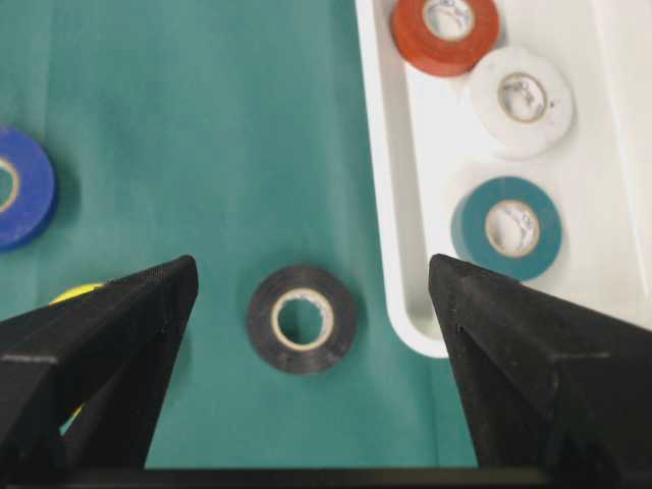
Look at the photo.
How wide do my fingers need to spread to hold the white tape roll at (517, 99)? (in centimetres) about 7.8cm
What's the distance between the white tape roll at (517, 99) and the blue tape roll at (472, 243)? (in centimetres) about 11.9cm
